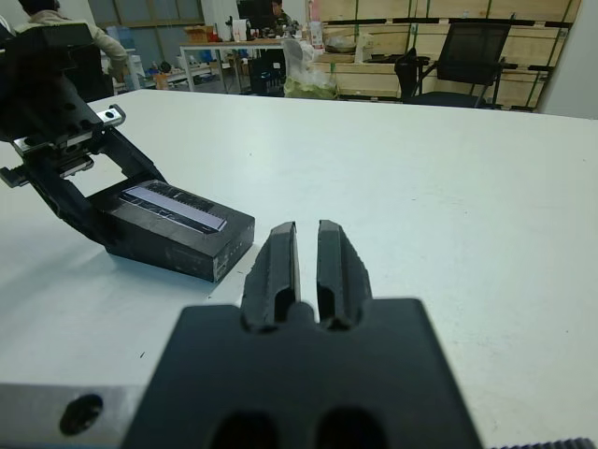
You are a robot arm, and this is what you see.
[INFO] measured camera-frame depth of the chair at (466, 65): 1897 mm
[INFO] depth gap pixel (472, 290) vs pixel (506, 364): 41 mm
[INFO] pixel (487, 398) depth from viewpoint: 133 mm
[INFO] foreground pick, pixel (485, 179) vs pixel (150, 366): pixel (150, 366)
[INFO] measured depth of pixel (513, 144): 393 mm
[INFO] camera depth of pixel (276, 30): 3264 mm
